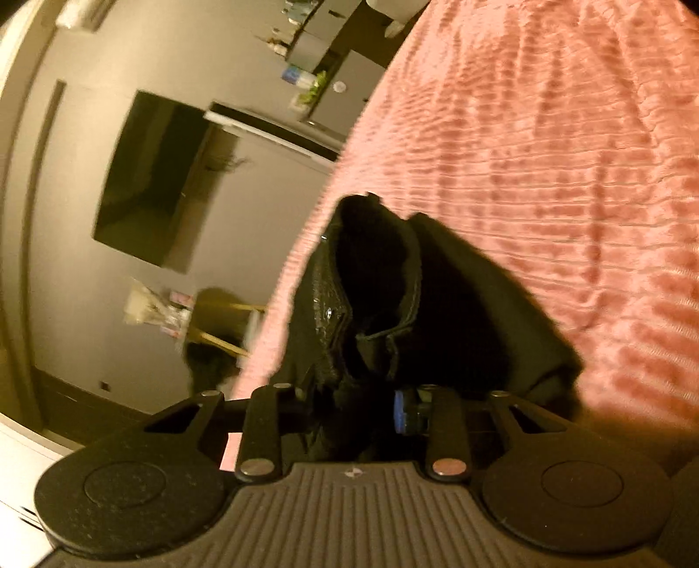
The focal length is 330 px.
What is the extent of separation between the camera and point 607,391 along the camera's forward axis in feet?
0.400

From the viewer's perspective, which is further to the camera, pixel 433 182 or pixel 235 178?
pixel 235 178

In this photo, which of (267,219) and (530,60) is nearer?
(530,60)

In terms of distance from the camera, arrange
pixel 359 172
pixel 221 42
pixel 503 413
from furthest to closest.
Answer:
pixel 221 42 > pixel 359 172 > pixel 503 413

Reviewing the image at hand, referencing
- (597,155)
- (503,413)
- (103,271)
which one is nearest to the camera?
(503,413)

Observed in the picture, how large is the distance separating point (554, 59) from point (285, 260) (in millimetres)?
2256

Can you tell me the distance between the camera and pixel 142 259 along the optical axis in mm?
1923

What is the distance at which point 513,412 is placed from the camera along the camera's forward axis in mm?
79

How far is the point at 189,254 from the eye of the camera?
6.976 ft

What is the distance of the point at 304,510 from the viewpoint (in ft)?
0.151

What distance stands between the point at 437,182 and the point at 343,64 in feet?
4.886

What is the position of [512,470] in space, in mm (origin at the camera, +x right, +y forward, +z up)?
(32, 53, -34)

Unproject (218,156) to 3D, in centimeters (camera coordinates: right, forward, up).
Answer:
(-90.6, 188.2, 95.9)

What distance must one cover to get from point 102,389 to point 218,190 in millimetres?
2153

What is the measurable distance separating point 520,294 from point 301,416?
0.538ft

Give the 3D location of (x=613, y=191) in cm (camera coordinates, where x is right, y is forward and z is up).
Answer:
(15.7, 14.1, 6.6)

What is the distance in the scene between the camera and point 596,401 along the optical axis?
0.127 meters

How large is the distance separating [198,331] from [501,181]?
2164 mm

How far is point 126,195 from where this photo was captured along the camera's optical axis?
1697 mm

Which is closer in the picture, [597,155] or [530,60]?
[597,155]

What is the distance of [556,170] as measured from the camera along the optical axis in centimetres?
18.4

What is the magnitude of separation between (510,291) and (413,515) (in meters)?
0.179

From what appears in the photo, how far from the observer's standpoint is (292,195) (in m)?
2.132
